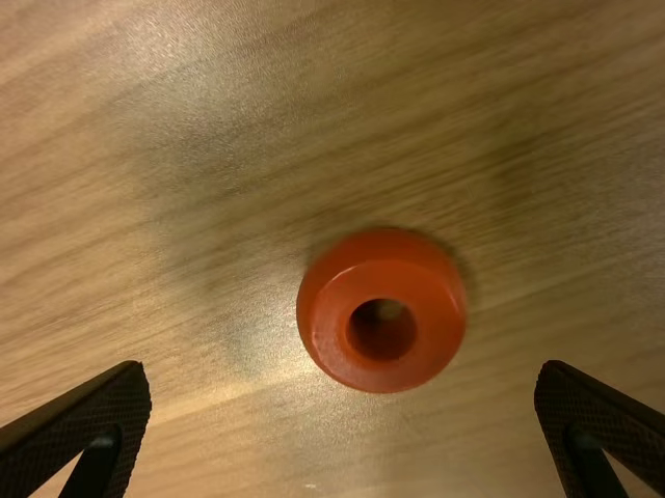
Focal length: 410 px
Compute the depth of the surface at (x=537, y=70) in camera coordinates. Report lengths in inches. Maybe 3.8 in.
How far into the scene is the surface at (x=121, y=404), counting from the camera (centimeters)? 7.1 cm from the camera.
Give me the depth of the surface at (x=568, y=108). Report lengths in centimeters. I'd say 9.8 cm.
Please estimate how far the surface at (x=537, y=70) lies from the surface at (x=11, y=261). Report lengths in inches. My estimate is 5.9 in.
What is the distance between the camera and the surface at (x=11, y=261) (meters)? It's about 0.116 m away.
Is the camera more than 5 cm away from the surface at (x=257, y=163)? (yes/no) Yes
